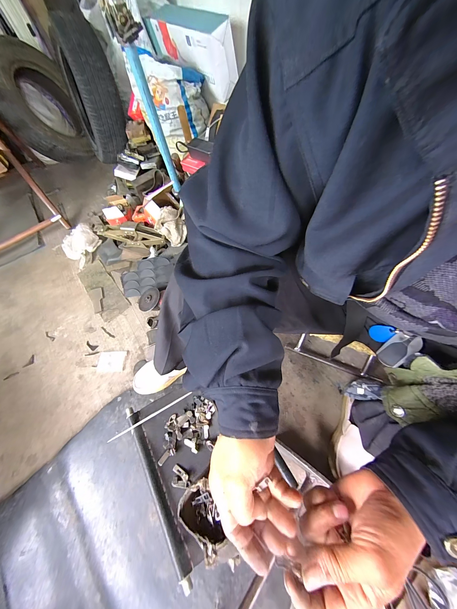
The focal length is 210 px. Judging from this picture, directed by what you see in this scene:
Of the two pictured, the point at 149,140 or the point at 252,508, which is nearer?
the point at 252,508

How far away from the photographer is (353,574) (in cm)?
17.4

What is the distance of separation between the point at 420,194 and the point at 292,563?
1.028 feet

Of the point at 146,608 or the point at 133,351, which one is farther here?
the point at 133,351

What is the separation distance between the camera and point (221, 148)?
20.8 centimetres

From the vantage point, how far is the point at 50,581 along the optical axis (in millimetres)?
497

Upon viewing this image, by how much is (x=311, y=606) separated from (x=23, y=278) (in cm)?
129.1

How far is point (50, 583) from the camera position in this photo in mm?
495

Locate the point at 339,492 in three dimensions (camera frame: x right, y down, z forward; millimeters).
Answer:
(123, 209, 236)

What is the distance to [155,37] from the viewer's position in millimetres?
890

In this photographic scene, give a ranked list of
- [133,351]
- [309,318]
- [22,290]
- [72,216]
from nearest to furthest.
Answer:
[309,318]
[133,351]
[22,290]
[72,216]

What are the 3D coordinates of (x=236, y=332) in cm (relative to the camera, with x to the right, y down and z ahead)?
(0.8, 2.8, 21.0)

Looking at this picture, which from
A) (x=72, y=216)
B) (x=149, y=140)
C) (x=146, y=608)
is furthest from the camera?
(x=72, y=216)

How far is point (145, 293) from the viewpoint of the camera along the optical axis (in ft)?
2.633

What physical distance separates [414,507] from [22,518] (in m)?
0.875

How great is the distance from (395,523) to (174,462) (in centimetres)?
35.8

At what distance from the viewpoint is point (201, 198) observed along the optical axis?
0.815 ft

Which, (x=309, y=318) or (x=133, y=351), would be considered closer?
(x=309, y=318)

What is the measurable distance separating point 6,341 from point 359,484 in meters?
1.128

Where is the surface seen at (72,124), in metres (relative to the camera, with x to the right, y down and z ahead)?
(-0.952, -1.097, 1.297)

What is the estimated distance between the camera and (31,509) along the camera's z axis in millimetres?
564

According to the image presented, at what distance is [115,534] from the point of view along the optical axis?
530 mm

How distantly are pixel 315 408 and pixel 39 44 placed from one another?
194.6 centimetres
